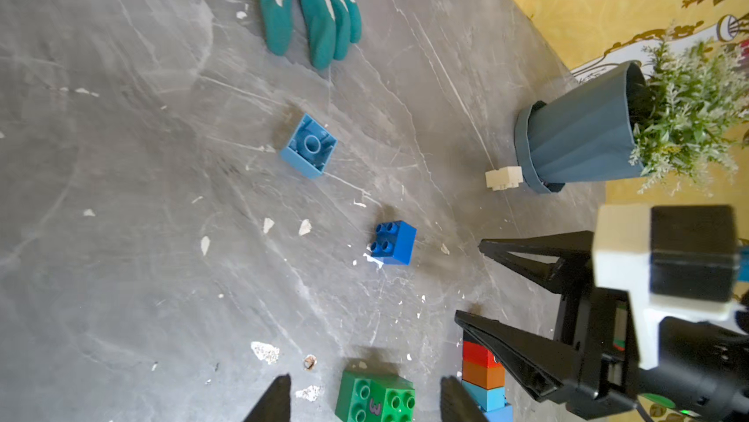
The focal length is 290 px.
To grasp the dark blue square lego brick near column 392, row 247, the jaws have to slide right.
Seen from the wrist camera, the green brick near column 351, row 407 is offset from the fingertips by 0.7 centimetres to the left.
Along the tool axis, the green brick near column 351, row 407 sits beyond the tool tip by 8.0 centimetres.
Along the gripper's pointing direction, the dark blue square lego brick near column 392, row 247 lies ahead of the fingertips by 15.2 centimetres.
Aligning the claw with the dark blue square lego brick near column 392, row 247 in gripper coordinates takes 2.7 centimetres to the right and 3.9 centimetres down.
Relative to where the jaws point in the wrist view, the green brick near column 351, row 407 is 12.8 centimetres down.
